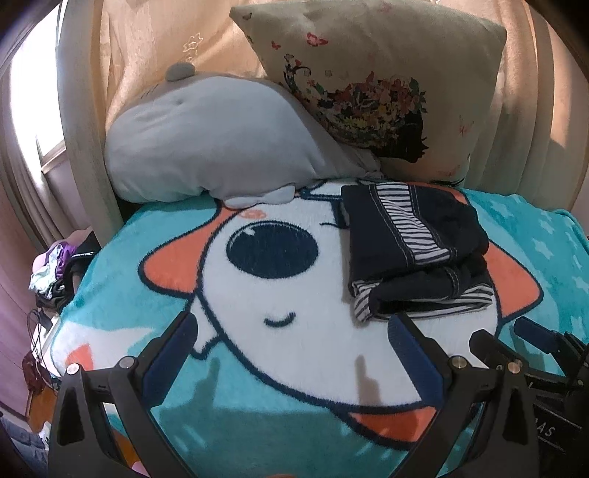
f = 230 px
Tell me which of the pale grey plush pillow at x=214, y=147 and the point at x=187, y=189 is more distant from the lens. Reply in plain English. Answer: For the pale grey plush pillow at x=214, y=147 versus the point at x=187, y=189, the deeper object is the point at x=187, y=189.
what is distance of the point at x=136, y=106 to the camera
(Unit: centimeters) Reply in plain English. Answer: The distance from the camera to the point at x=136, y=106 is 24.3 centimeters.
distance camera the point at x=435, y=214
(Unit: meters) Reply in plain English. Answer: The point at x=435, y=214 is at a depth of 0.198 meters.
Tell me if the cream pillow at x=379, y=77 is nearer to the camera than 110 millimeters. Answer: no
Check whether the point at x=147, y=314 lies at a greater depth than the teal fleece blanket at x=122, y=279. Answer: no
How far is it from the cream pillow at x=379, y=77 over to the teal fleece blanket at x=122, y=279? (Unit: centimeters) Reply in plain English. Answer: Measured in 3D, the distance from the cream pillow at x=379, y=77 to the teal fleece blanket at x=122, y=279 is 38.8 centimeters.
